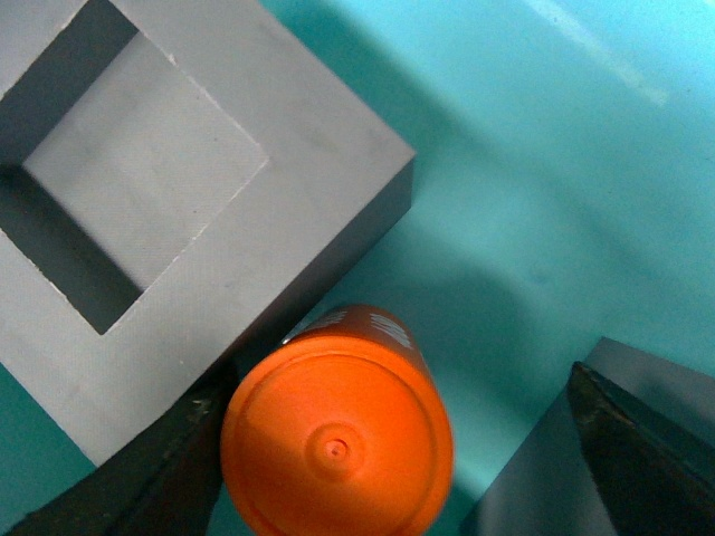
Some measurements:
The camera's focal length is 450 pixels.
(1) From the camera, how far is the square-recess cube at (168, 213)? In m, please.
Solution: 0.099
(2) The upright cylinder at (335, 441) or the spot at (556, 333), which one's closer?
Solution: upright cylinder at (335, 441)
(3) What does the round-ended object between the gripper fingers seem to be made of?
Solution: It seems to be made of plastic.
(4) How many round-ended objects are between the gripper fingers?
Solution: There is one round-ended object between the gripper fingers.
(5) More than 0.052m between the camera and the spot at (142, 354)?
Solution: Yep.
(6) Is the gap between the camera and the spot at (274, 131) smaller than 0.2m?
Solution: Yep.
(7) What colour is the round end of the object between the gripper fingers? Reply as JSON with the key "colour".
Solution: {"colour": "orange"}
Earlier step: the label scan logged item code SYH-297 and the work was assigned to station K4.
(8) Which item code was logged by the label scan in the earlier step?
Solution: The label scan logged item code SYH-297.
